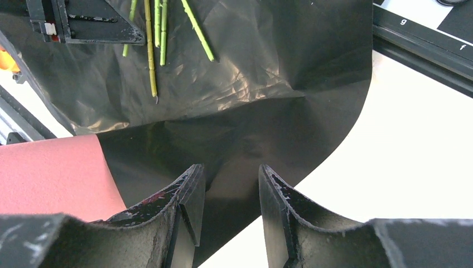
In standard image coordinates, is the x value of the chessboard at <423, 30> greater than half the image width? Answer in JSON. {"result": "yes"}
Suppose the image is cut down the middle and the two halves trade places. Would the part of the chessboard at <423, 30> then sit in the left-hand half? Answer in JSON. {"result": "yes"}
